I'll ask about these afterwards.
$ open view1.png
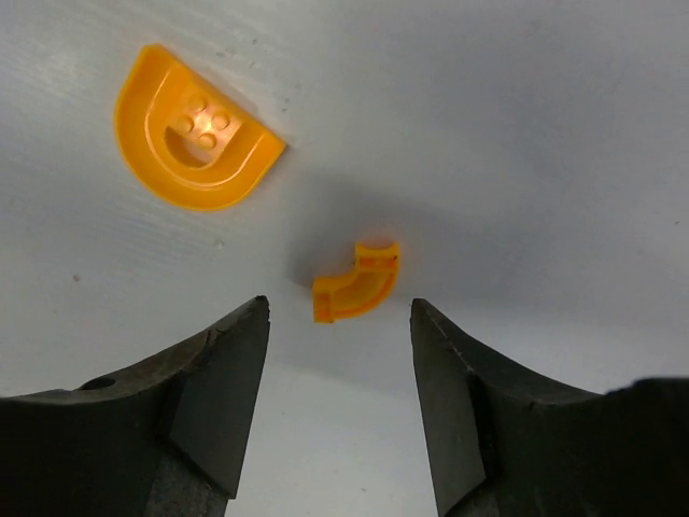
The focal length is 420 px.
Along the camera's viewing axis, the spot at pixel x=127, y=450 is 6.0 centimetres out.
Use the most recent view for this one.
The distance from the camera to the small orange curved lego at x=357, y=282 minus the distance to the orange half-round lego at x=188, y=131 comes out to 3.4 centimetres.
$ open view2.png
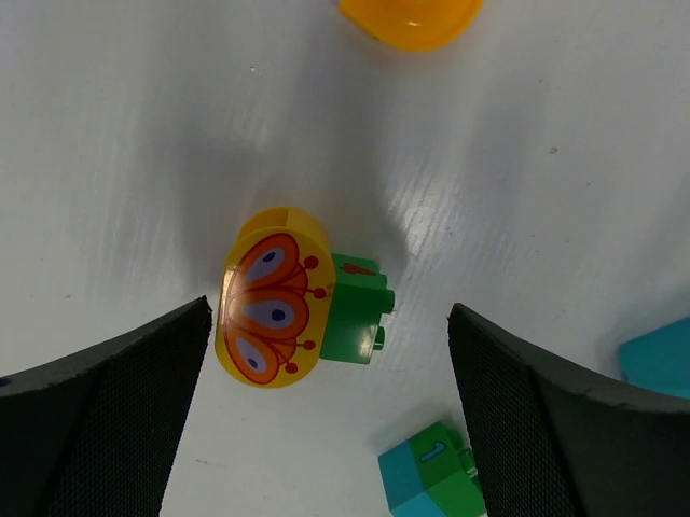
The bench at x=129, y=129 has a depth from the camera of 15.2 centimetres.
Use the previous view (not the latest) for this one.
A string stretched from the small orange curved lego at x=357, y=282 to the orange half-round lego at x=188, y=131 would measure 7.8 centimetres.
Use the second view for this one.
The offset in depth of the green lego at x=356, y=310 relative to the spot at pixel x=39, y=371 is 6.7 centimetres.
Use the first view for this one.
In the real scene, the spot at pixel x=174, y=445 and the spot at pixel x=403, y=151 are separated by 10.5 centimetres, point to point.
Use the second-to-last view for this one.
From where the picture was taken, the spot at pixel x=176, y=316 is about 17.7 centimetres away.
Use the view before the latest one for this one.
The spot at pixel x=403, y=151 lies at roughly 13.9 centimetres from the camera.
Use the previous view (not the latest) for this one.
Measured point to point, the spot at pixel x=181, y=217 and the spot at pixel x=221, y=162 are 3.1 centimetres apart.
